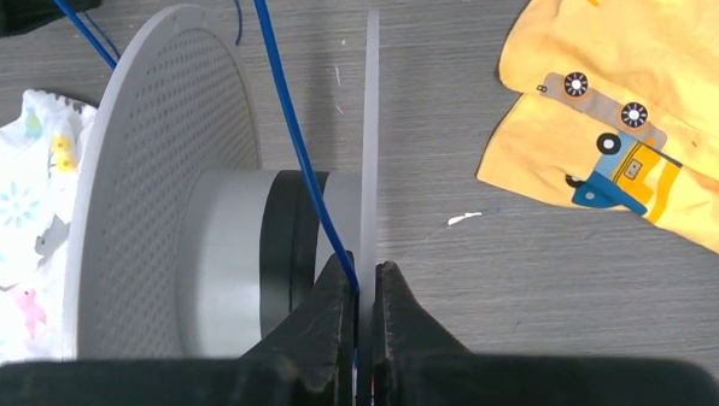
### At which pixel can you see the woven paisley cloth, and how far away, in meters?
I don't see any woven paisley cloth in this image.

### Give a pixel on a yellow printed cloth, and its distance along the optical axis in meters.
(658, 93), 0.362 meters

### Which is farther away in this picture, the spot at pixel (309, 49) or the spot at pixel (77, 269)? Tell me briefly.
It would be the spot at pixel (309, 49).

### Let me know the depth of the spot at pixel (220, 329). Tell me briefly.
Estimated at 0.162 meters.

